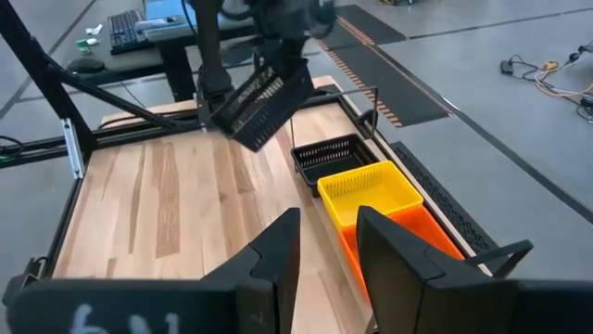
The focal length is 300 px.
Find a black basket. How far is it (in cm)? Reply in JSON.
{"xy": [330, 157], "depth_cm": 73.0}
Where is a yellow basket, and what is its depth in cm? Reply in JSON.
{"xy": [373, 186], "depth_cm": 60.3}
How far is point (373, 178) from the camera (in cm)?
59.2
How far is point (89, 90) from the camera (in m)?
0.736
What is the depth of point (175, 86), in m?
1.205
